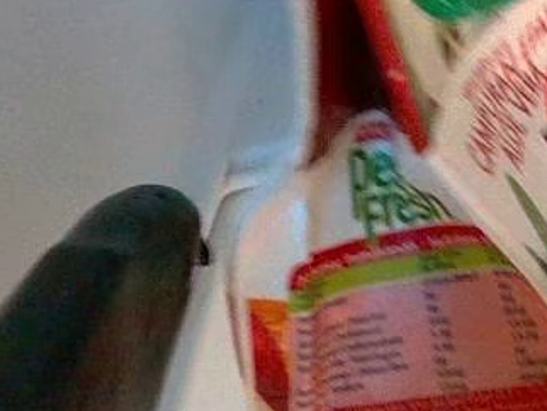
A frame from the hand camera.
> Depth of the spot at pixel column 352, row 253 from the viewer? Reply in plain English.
Approximately 4.1 in.
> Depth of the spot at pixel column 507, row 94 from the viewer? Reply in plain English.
Approximately 4.0 in.
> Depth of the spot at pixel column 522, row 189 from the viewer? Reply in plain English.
Approximately 3.8 in.
